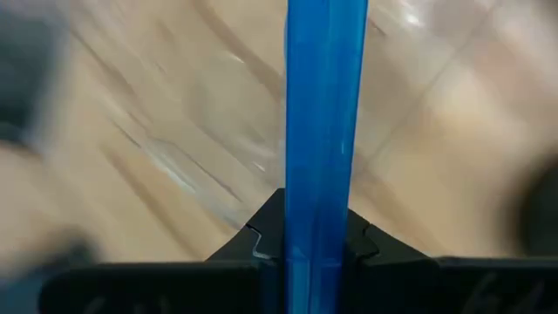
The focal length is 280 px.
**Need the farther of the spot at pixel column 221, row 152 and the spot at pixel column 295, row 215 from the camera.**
The spot at pixel column 221, row 152

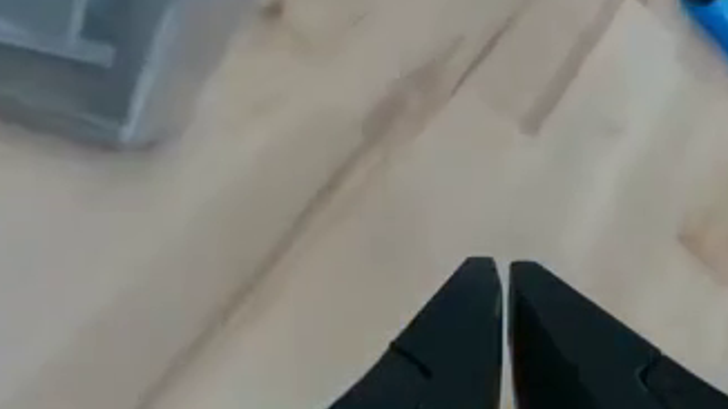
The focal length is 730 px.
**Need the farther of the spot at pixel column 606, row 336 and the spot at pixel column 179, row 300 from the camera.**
The spot at pixel column 179, row 300

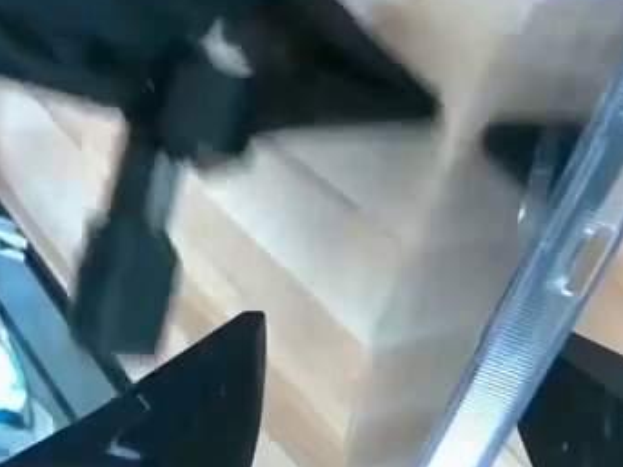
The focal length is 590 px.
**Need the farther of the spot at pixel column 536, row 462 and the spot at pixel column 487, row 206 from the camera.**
The spot at pixel column 487, row 206

